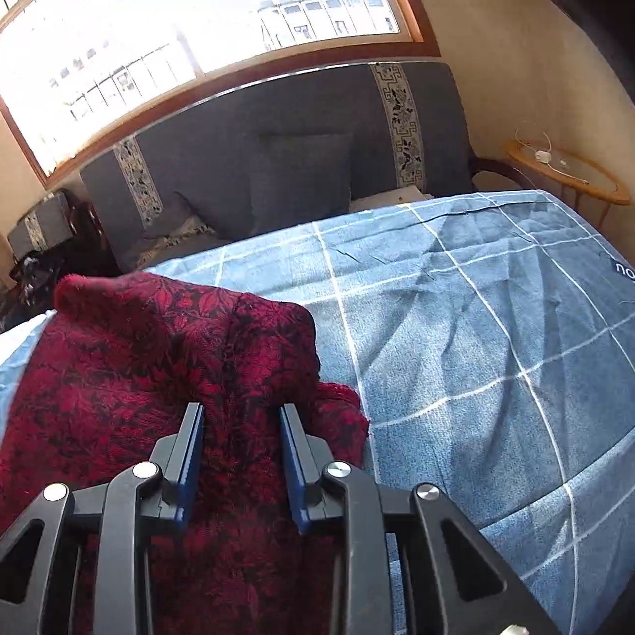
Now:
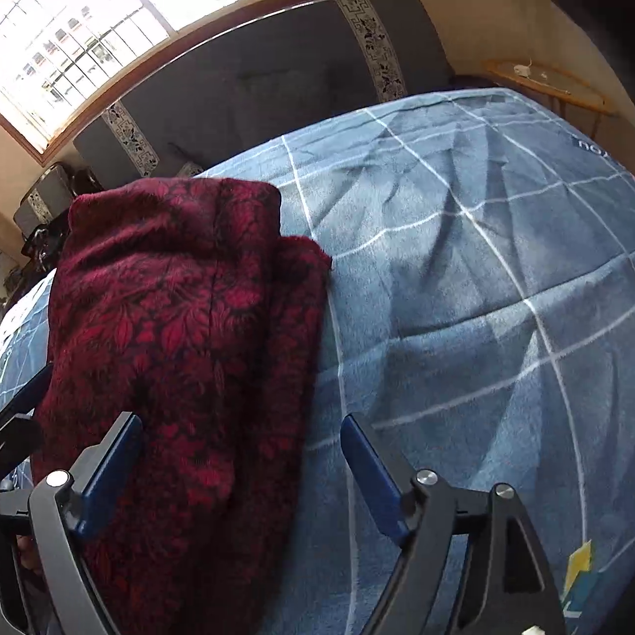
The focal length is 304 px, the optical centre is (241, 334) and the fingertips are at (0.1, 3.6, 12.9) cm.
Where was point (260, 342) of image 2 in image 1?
[298, 552]
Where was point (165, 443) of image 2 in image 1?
out of view
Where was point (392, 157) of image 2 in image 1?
[448, 283]
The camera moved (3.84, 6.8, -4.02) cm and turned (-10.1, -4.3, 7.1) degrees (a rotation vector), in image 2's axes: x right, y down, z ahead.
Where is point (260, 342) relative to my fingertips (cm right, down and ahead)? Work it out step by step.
Match in image 1: (298, 552)
Lens distortion: too large to triangulate
Depth by eye ≈ 15.3 cm
Right of the camera = (x - centre x) × depth / focal length = (260 - 241) × 15.3 / 304 = 1.0 cm
Down from the camera = (y - centre y) × depth / focal length = (342 - 334) × 15.3 / 304 = 0.4 cm
Offset = (right, down, depth) - fingertips = (1.0, 0.4, 15.3) - (0.1, 3.6, 12.9) = (0.9, -3.2, 2.4) cm
Would closing now pinch that exact spot? no
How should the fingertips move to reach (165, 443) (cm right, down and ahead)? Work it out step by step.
Match in image 1: out of view, so can't triangulate
Depth by eye ≈ 12.7 cm
Right of the camera ≈ -3.4 cm
Down from the camera ≈ 4.9 cm
Offset = (right, down, depth) - fingertips = (-3.4, 4.9, 12.7) - (0.1, 3.6, 12.9) = (-3.5, 1.3, -0.2) cm
Would closing now pinch that exact spot? maybe
